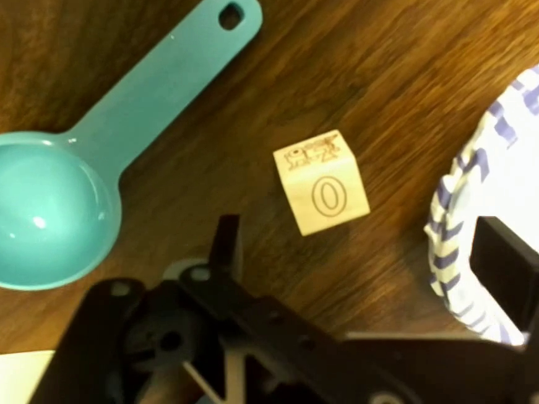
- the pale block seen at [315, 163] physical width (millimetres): 31
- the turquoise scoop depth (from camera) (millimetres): 178
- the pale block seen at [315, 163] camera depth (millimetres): 185
